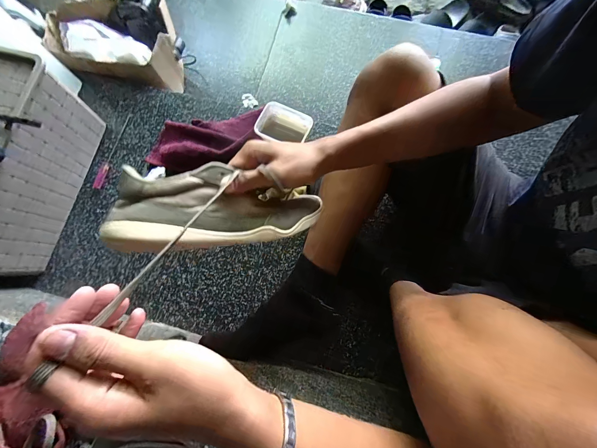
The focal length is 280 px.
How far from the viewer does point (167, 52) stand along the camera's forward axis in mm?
675

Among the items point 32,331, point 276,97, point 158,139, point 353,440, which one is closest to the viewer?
point 353,440

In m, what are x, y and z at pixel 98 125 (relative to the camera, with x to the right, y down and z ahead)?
(-0.441, -0.218, 0.609)

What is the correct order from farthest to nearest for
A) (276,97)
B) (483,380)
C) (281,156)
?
(276,97) → (281,156) → (483,380)

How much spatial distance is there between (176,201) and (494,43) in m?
1.040

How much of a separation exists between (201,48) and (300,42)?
306mm

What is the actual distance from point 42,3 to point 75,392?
1606mm

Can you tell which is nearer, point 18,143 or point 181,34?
point 18,143

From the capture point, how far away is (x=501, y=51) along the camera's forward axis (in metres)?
0.818

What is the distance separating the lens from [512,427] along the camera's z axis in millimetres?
128

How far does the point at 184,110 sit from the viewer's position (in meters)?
0.643

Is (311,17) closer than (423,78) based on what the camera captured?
No

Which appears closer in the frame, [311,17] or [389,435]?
[389,435]

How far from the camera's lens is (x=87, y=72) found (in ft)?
2.174

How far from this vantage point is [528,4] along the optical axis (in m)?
0.944

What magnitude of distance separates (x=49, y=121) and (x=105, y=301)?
20.01 inches

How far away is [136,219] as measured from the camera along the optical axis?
0.951 feet

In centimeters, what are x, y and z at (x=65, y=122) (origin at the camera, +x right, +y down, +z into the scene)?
(-45.0, -19.5, 53.2)

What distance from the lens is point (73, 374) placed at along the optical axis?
0.520 feet

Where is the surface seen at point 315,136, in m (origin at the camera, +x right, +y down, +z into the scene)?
(0.037, -0.197, 0.619)

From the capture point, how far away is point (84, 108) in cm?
56.6

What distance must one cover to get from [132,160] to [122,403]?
590 mm

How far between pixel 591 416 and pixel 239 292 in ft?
1.646
